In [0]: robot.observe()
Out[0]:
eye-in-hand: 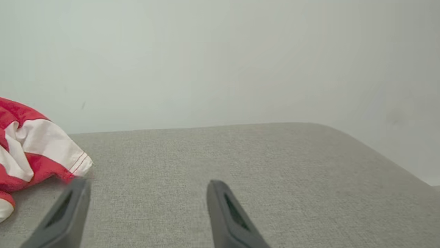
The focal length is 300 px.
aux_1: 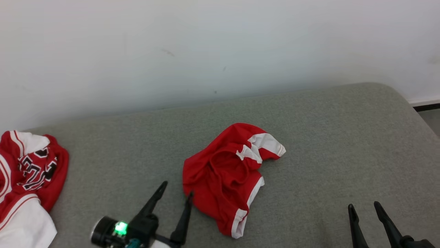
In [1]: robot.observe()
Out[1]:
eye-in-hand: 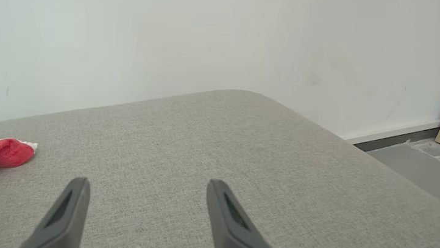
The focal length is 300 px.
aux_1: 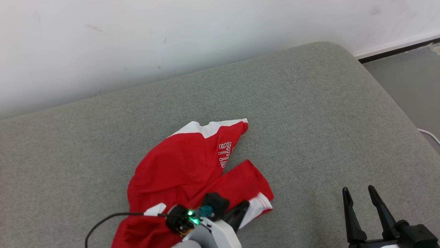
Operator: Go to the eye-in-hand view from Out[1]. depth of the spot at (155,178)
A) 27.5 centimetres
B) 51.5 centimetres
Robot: A)
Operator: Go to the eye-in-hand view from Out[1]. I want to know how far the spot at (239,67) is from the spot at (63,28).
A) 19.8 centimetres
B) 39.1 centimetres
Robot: B)
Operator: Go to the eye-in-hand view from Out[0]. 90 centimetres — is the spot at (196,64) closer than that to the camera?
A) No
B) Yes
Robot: B)
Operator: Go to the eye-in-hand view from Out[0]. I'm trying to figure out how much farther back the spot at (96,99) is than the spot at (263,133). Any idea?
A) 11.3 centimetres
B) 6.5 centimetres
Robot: A)
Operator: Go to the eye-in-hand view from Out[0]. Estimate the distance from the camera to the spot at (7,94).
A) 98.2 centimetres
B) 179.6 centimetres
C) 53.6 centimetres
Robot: C)
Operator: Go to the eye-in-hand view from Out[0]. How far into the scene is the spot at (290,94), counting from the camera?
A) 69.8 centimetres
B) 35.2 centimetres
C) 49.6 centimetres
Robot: A)
